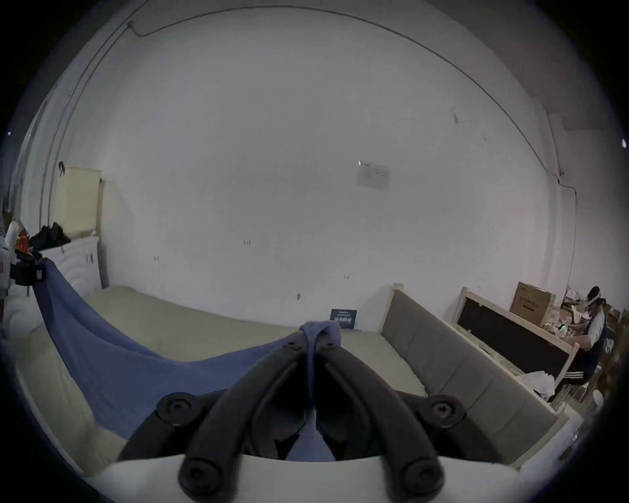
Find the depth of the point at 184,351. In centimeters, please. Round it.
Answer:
About 63cm
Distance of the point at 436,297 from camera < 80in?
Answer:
Yes
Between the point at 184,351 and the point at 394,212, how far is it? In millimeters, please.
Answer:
About 1379mm
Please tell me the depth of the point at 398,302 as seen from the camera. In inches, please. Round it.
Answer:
About 41in
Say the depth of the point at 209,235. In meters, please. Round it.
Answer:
About 0.97m
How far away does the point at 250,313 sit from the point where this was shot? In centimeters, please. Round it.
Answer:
About 108cm
